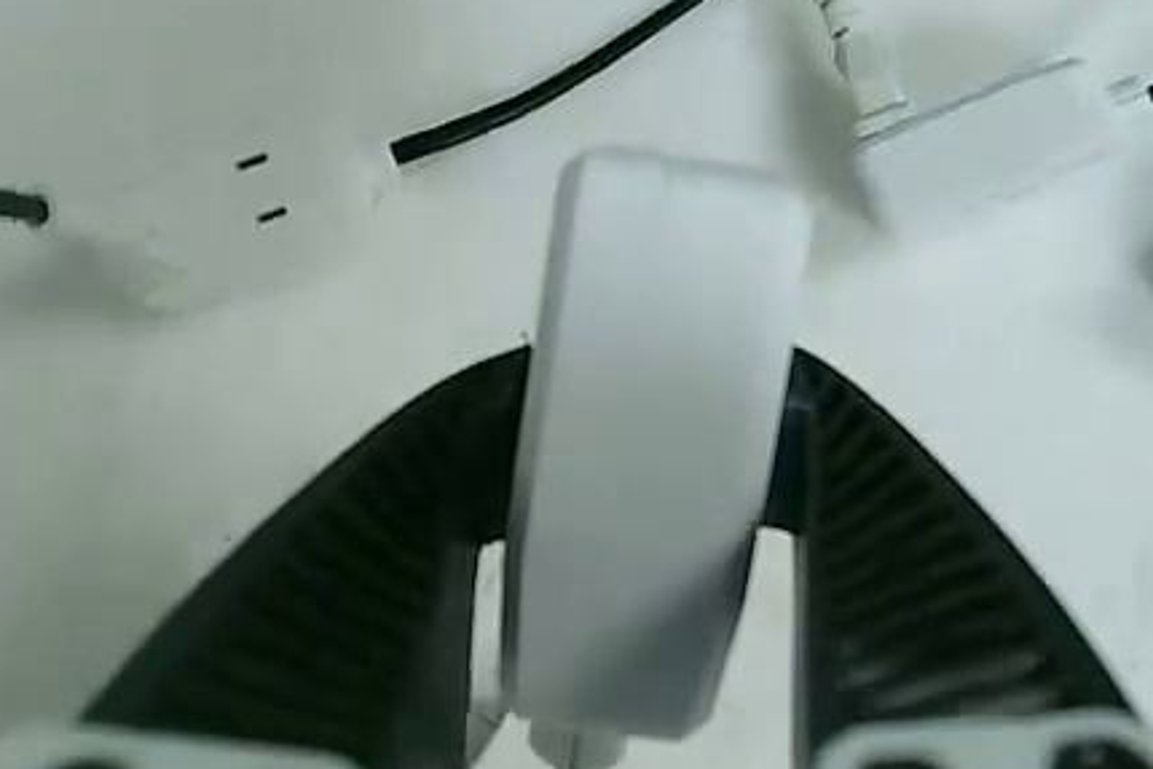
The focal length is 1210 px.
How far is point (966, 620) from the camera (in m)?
0.09
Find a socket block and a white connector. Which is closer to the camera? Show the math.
Socket block: at (229, 218), depth ≈ 23.7 cm
White connector: at (647, 454), depth ≈ 11.4 cm
Comparison: 11.4 < 23.7
Answer: white connector
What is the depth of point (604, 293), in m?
0.11
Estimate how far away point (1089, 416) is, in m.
0.26
